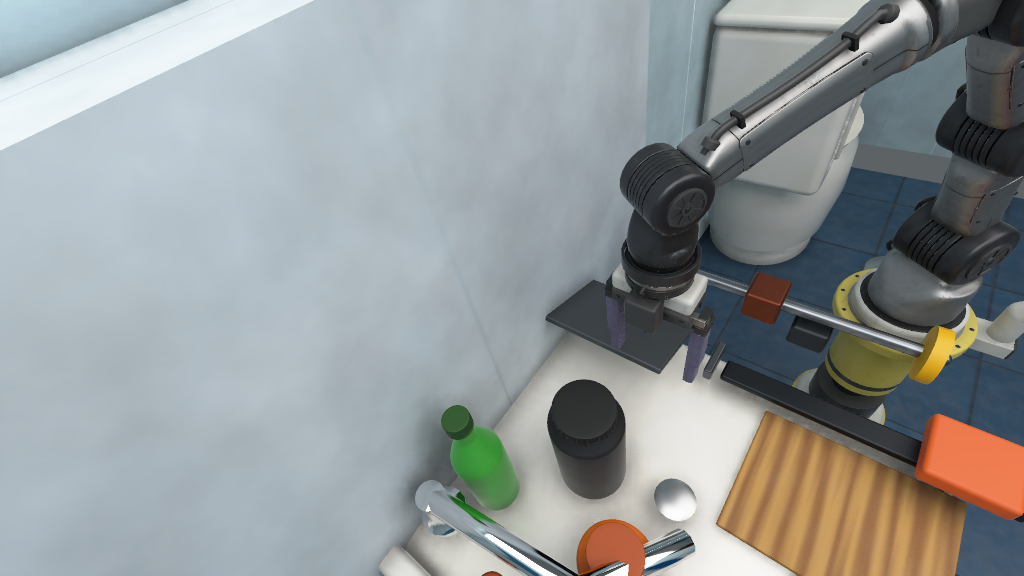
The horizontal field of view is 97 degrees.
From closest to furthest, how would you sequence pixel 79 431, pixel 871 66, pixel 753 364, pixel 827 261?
pixel 79 431 < pixel 871 66 < pixel 753 364 < pixel 827 261

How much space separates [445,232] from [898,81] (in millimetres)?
2545

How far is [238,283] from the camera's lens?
1.023 feet

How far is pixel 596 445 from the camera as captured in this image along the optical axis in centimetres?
50.1

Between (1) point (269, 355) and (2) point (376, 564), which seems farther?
(2) point (376, 564)

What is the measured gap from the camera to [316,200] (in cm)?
33.5

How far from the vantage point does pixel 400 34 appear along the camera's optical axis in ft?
1.12

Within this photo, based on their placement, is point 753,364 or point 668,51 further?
point 753,364

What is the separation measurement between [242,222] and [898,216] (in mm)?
2465

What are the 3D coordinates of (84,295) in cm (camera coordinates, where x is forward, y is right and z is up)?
(24.8, -23.5, -0.4)

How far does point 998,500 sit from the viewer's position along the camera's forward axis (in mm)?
474

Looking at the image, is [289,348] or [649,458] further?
[649,458]

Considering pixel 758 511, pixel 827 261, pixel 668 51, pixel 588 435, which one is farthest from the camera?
pixel 827 261

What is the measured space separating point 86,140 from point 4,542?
0.774 ft

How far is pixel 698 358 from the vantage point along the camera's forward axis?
0.47 meters

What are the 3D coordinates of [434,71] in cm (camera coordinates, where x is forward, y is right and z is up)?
(37.7, -6.5, 18.1)

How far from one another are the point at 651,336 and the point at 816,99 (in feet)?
1.33

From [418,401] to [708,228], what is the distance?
1.91 metres

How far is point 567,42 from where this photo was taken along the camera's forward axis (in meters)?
0.50

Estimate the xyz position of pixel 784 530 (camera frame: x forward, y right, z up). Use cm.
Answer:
(54.1, 32.7, -29.1)

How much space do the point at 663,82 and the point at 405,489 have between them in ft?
3.61

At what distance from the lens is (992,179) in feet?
1.55

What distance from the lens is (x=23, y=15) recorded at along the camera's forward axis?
0.30 meters
